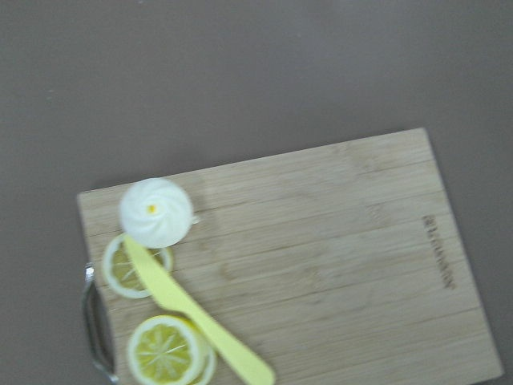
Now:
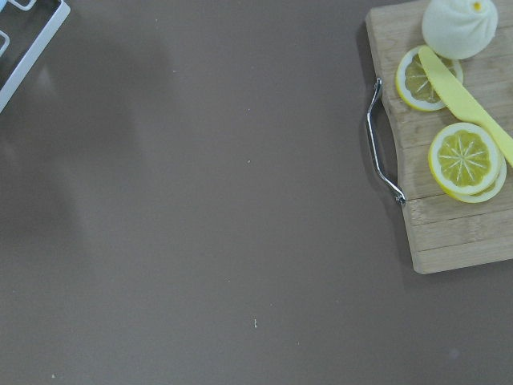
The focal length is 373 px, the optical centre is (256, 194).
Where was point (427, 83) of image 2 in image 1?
[135, 270]
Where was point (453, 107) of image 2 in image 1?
[157, 296]
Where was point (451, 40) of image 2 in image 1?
[137, 238]
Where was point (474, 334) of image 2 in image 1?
out of view
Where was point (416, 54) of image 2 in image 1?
[122, 241]
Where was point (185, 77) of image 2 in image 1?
out of view
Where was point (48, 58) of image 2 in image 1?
out of view
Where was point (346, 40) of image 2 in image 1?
[67, 220]
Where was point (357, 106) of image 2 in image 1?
[78, 288]
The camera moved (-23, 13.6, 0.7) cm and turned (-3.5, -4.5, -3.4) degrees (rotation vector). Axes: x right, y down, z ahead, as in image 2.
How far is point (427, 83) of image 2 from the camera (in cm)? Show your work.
In image 1: (135, 270)
Lens distortion: small
Without the rotation = (135, 270) rotated by (3.5, 4.5, 3.4) degrees = (164, 239)
Shift in x = 164 - 427 = -263 px
Pixels from centre = 164 - 256 = -92 px
Depth = (focal length * move right - pixels from centre * move ahead) / shift = (373 * (-23) - (-92) * 0.7) / (-263) = (-8579 - (-64.4)) / (-263) = -8514.6 / (-263) = 32.4 cm
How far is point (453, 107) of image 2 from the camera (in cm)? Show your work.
In image 1: (157, 296)
Lens distortion: small
Without the rotation = (157, 296) rotated by (3.5, 4.5, 3.4) degrees = (184, 265)
Shift in x = 184 - 453 = -269 px
Pixels from centre = 184 - 256 = -72 px
Depth = (focal length * move right - pixels from centre * move ahead) / shift = (373 * (-23) - (-72) * 0.7) / (-269) = (-8579 - (-50.4)) / (-269) = -8528.6 / (-269) = 31.7 cm
